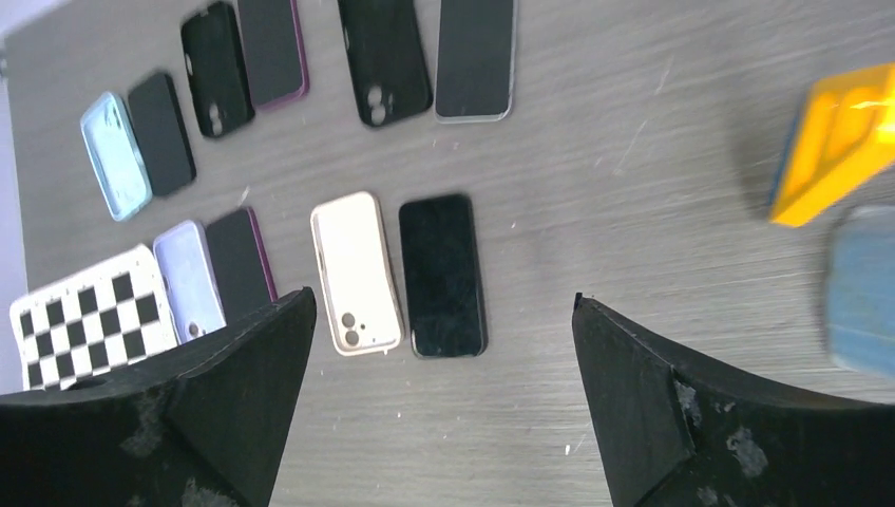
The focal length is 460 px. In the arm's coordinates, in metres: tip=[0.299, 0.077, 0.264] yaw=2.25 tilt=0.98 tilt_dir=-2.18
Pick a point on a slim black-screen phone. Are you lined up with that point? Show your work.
Slim black-screen phone: at (445, 298)
Where the gripper would land if it went straight down: (561, 285)
Gap right in the picture ≈ -0.103 m
Gap up in the picture ≈ -0.012 m
Picture right, in the arm's axes = (cos(yaw), sin(yaw)) = (cos(2.25), sin(2.25)) = (-0.628, 0.778)
Picture up, in the arm's axes = (-sin(yaw), cos(yaw)) = (-0.778, -0.628)
Move = gap right * picture right + gap up * picture up = -0.103 * (-0.628, 0.778) + (-0.012) * (-0.778, -0.628) = (0.074, -0.073) m
New position = tip + move = (0.299, 0.077) + (0.074, -0.073) = (0.373, 0.004) m
Distance to move = sqrt(0.074^2 + (-0.073)^2) = 0.104 m
Lined up (within 0.02 m)? 0.104 >= 0.02, so no
